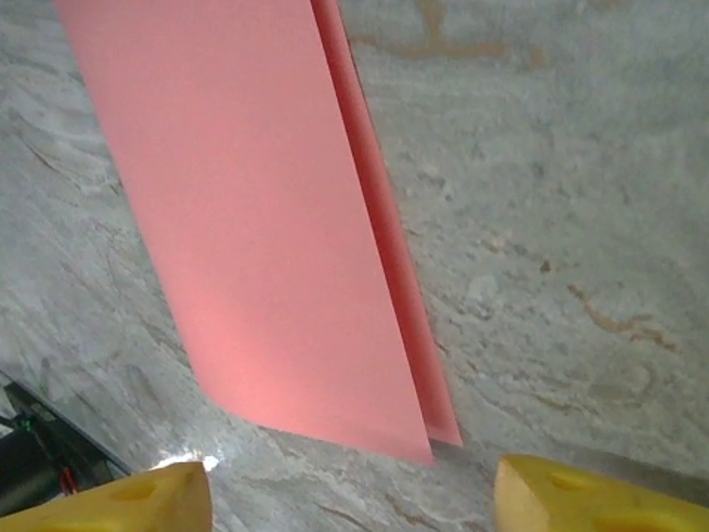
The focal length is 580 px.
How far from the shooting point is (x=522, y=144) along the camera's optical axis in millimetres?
83

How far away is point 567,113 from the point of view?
0.253ft

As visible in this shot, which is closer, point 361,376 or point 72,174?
point 361,376

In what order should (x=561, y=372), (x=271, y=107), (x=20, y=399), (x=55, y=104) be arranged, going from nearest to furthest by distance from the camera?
(x=561, y=372), (x=271, y=107), (x=55, y=104), (x=20, y=399)

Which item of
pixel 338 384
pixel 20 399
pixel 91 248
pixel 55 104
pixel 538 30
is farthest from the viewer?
pixel 20 399

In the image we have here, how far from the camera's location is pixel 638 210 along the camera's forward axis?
7.6cm

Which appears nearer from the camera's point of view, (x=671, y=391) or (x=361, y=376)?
(x=671, y=391)

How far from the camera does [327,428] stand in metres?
0.157

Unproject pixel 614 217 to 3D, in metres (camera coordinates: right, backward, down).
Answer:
(0.035, -0.079, -0.007)

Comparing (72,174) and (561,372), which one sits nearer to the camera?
(561,372)

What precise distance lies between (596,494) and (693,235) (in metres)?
0.036

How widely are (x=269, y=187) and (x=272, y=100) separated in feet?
0.067

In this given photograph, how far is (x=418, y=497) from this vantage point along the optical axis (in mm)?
142

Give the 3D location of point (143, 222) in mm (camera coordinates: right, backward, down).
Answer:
(-66, -181, -14)

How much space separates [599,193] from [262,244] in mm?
82

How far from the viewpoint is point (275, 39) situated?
0.108 meters

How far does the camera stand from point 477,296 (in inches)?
4.00

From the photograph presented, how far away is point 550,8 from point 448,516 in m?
0.111

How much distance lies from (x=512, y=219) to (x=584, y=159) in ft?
0.050

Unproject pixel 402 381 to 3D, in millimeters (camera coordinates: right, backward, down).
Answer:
(10, -125, 25)

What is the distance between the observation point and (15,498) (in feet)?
1.359

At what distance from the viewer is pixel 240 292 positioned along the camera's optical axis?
6.18 inches

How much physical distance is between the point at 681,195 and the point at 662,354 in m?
0.024
